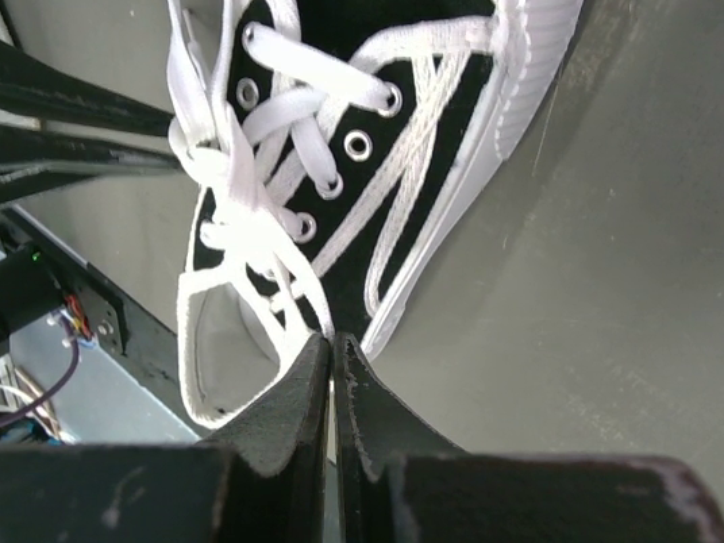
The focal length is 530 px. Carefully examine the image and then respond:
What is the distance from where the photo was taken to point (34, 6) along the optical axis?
11.61 inches

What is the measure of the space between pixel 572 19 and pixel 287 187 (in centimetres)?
8.9

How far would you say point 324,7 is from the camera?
14.2 centimetres

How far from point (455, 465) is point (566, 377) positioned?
0.654ft

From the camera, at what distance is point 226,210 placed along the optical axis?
146 mm

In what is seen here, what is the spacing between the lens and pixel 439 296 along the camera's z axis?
0.231m

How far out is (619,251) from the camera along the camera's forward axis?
0.577 ft

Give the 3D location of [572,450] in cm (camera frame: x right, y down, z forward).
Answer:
(9.2, 7.8, 23.3)

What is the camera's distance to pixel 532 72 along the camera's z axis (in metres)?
0.140

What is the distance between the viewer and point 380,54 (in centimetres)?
13.8

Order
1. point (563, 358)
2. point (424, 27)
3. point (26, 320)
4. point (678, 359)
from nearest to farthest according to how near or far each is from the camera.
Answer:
1. point (424, 27)
2. point (678, 359)
3. point (563, 358)
4. point (26, 320)

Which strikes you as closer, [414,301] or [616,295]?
[616,295]

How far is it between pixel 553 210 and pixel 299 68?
0.318 ft

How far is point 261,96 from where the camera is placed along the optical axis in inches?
6.13

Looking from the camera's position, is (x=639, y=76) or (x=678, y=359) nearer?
(x=639, y=76)

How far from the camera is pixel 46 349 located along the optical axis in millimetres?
661

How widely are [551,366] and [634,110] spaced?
0.106 metres

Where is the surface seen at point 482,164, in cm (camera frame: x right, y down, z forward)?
(3.6, -3.2, 16.0)

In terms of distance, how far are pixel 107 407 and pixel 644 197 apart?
2.069 ft

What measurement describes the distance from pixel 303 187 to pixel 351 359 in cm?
6.2

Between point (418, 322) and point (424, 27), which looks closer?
point (424, 27)

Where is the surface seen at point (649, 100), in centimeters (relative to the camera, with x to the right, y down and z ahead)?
(8.0, -4.8, 14.9)

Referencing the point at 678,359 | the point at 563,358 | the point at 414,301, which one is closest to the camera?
the point at 678,359
